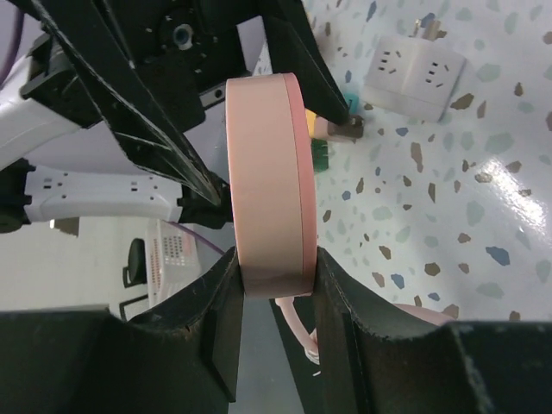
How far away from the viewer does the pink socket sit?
11.2 centimeters

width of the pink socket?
2.7 centimeters

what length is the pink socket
8.4 centimeters

